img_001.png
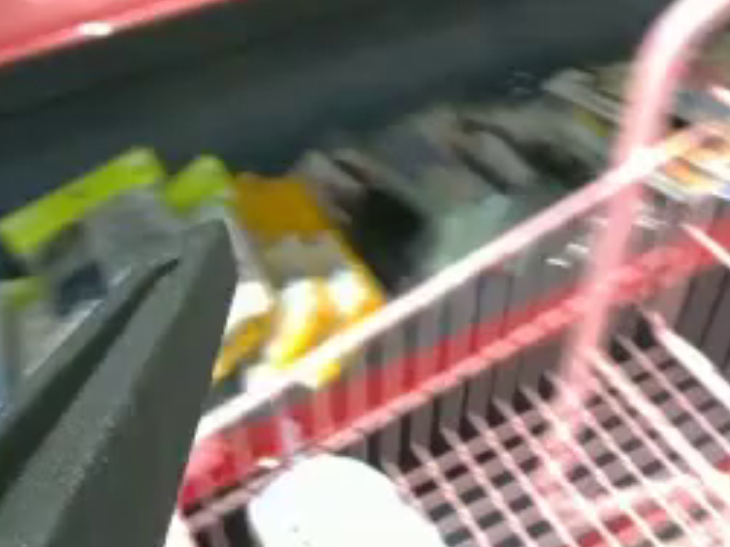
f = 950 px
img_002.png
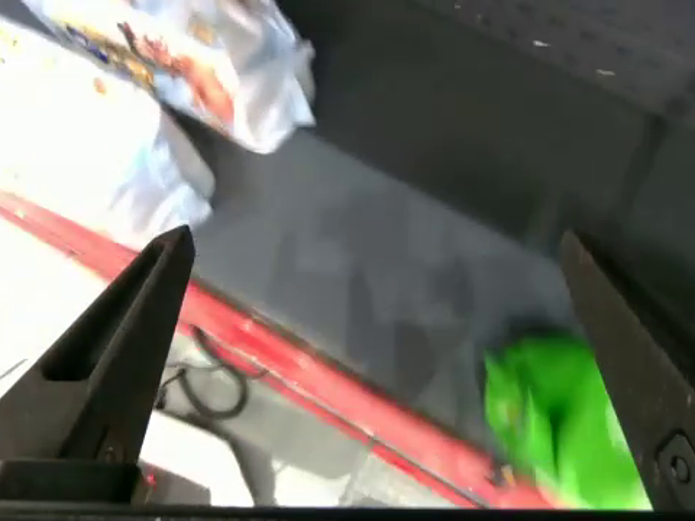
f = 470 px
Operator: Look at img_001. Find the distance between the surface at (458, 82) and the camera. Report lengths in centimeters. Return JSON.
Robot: {"value_cm": 102.7}
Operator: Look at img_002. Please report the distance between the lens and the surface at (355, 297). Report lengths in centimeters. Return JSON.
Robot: {"value_cm": 31.5}
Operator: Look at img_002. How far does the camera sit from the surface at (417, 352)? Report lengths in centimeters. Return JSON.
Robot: {"value_cm": 30.5}
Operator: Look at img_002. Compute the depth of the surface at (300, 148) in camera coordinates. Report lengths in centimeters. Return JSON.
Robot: {"value_cm": 35.1}
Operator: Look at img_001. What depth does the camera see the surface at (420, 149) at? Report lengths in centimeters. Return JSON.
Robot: {"value_cm": 91.6}
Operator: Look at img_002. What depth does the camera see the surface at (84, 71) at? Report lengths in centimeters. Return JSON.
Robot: {"value_cm": 26.9}
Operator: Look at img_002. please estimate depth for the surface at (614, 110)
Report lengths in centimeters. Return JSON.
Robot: {"value_cm": 37.0}
